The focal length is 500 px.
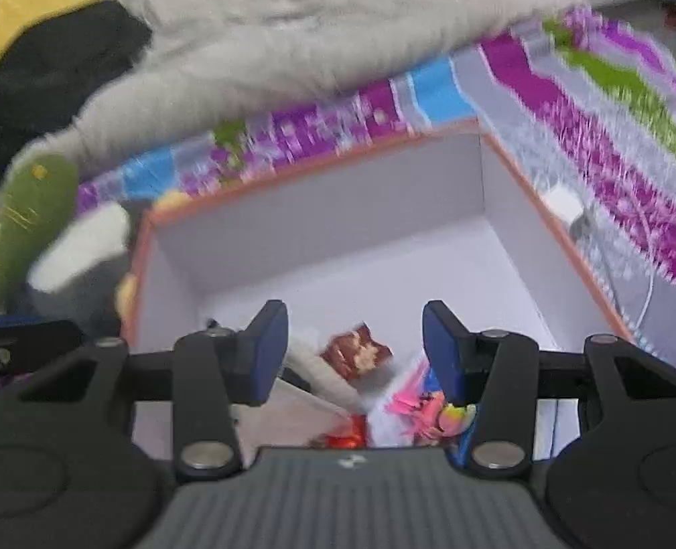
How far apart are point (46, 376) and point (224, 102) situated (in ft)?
1.975

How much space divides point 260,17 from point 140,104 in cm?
31.5

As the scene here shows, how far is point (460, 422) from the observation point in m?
0.301

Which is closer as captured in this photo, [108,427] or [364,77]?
[108,427]

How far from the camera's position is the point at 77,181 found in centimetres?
45.3

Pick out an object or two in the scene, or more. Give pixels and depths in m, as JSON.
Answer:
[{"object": "orange-rimmed white box", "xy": [320, 181], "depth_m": 0.427}, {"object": "green plush club", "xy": [25, 215], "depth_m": 0.428}]

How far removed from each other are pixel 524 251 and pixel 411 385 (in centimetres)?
14.4

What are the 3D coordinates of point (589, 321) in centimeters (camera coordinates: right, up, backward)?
(15.9, -3.4, -28.8)

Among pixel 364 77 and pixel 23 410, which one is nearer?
pixel 23 410

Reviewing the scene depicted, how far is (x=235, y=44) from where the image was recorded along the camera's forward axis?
0.659m

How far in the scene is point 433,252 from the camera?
47.2 cm

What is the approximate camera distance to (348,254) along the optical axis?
49.4 centimetres

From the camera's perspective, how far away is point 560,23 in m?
0.671

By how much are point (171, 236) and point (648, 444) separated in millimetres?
432

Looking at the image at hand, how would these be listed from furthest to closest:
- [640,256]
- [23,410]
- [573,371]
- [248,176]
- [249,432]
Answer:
[248,176] > [640,256] > [249,432] > [573,371] > [23,410]

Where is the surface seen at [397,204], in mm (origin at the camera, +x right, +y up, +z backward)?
(55, 65, -458)

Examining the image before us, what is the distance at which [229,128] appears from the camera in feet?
2.112

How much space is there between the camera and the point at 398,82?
63.0cm
